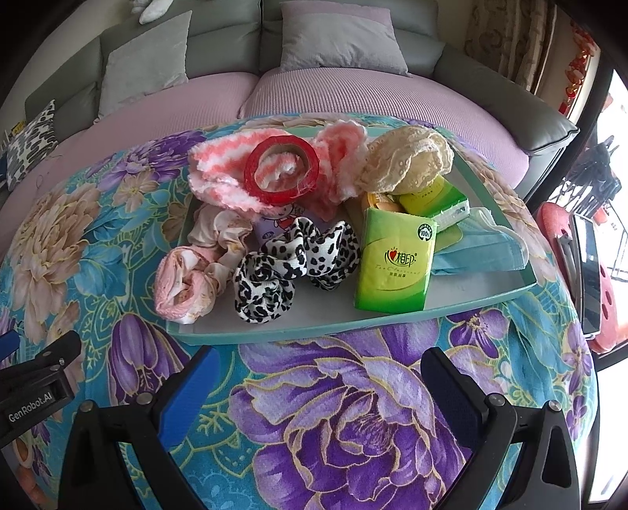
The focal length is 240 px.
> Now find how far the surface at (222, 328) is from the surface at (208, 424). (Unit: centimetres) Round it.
approximately 7 centimetres
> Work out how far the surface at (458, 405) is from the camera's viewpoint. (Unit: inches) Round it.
approximately 3 inches
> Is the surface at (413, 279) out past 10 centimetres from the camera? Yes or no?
yes
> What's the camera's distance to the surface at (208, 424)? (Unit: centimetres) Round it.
approximately 13 centimetres
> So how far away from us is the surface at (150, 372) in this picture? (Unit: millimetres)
approximately 141 millimetres
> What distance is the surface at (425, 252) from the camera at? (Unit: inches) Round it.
approximately 6 inches
